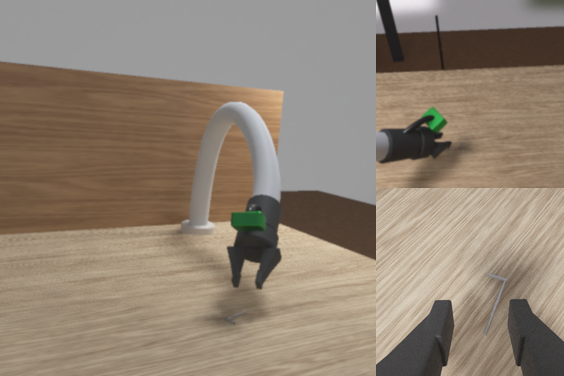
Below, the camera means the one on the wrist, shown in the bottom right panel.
Operator: which of the spot at (408, 212) and the hex key near (496, 301) does the camera see from farther away
Robot: spot at (408, 212)
Operator: Work out how far the spot at (451, 192) is from the camera's viewpoint. (in cm) Just the number.
Robot: 20.8
Operator: If I'm looking through this camera, how far away is the spot at (496, 286) in cm? Just the number.
Robot: 13.9
Operator: Depth reading at the spot at (484, 205) in cm? Just the number.
Robot: 18.6
Operator: Length of the straight line joining the spot at (540, 248) and the hex key near (496, 301) in cm? Just the number.
Robot: 6.7
Operator: What depth would a depth sensor at the camera report for the spot at (540, 248) in cm? Just the number.
Robot: 14.6
